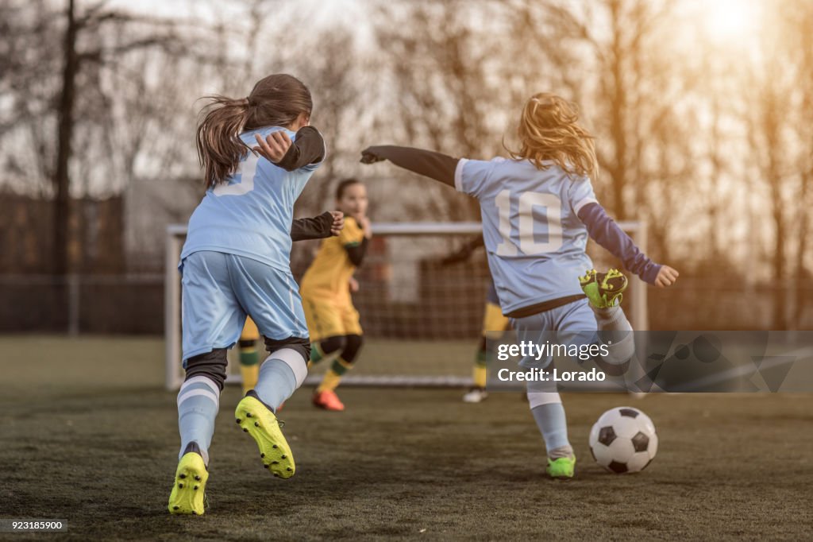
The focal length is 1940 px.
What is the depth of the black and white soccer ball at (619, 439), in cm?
826.6
